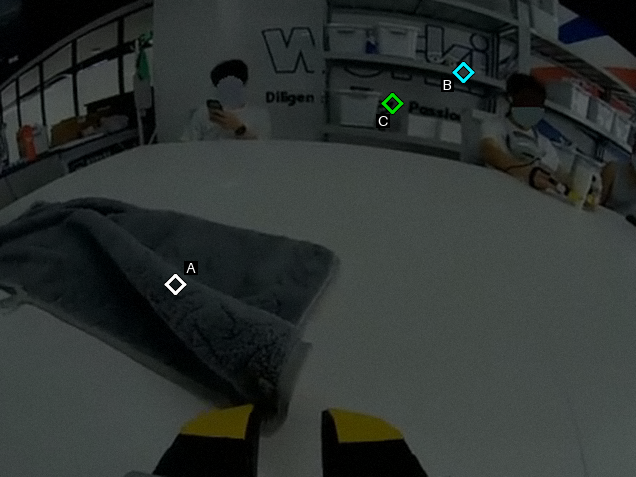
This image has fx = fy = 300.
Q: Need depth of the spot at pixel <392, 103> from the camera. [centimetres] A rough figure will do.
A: Approx. 246 centimeters
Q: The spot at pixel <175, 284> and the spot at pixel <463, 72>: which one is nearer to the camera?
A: The spot at pixel <175, 284>
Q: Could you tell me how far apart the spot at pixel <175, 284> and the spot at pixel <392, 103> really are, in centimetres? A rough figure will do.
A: Approx. 270 centimeters
